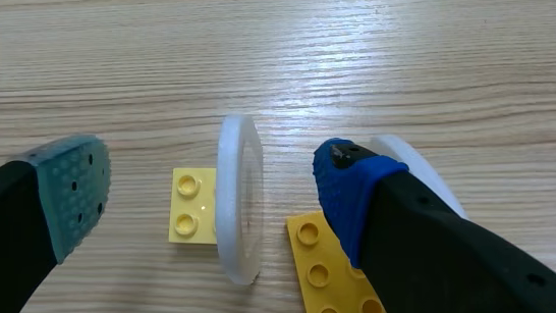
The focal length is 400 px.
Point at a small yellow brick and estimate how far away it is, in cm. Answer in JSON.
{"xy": [186, 206], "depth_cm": 17.5}
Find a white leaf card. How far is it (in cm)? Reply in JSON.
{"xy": [240, 197], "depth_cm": 12.0}
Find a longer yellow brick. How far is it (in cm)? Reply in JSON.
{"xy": [344, 312], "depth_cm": 15.9}
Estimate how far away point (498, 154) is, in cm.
19.7
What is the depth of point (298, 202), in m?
0.194
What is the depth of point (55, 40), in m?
0.222
